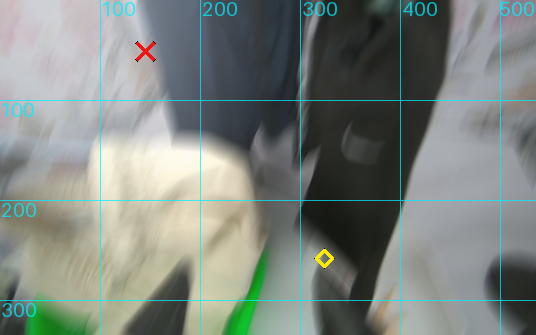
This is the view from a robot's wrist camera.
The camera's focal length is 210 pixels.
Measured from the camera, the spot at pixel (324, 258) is thirty-nine centimetres away.
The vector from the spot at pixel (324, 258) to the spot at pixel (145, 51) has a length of eighty-nine centimetres.
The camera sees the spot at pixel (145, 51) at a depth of seventy-four centimetres.
